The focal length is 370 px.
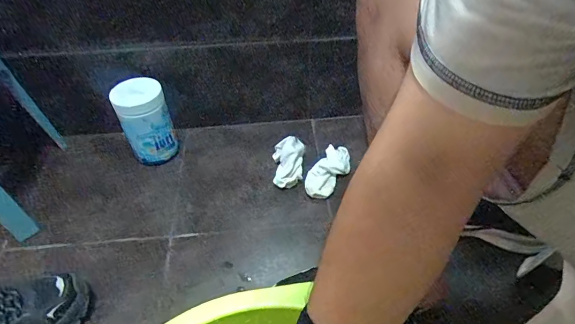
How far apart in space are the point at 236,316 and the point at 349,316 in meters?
0.17

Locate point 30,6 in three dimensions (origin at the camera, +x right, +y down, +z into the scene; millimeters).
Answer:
(-339, -205, 482)

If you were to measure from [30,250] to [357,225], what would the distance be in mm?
628

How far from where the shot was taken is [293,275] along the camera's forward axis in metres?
0.59

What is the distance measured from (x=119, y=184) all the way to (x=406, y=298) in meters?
0.61

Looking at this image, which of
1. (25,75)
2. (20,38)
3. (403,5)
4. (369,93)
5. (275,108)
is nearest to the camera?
(403,5)

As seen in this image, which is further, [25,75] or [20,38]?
[25,75]

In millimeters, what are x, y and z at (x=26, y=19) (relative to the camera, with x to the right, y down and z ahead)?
(-371, -202, 519)

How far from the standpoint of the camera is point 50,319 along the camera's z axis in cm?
50.9

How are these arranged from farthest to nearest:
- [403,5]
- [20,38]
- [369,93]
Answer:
[20,38]
[369,93]
[403,5]

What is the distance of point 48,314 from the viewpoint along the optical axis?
0.51 meters

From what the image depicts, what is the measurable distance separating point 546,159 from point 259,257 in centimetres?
46.1

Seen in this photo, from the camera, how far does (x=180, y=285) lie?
1.952 ft

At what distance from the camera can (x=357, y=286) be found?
10.70 inches

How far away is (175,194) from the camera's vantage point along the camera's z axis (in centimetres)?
73.0

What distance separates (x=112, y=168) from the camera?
0.71m

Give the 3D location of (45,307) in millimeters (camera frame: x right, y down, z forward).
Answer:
(-337, 202, 509)

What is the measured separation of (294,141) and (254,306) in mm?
418

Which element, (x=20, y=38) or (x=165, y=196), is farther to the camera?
(x=165, y=196)

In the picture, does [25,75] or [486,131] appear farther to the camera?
[25,75]

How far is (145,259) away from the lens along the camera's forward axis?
0.63 meters

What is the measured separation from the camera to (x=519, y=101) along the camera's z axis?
215mm

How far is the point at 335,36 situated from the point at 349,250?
571mm
